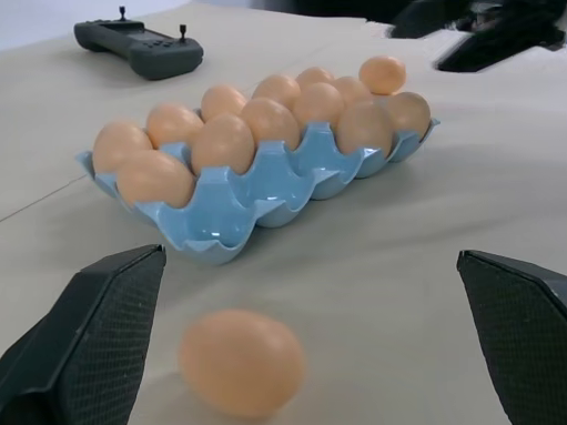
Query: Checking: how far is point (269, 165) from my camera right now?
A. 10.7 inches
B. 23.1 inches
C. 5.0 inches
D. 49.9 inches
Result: A.
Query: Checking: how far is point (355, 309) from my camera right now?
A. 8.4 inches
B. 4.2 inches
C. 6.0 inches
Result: A.
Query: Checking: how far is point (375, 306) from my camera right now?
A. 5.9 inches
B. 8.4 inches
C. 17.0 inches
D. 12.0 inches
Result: B.
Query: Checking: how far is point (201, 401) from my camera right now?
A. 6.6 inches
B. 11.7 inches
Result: A.
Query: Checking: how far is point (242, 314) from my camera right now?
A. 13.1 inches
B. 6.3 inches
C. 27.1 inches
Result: B.
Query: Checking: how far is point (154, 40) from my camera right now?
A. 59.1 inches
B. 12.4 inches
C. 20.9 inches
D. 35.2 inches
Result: C.
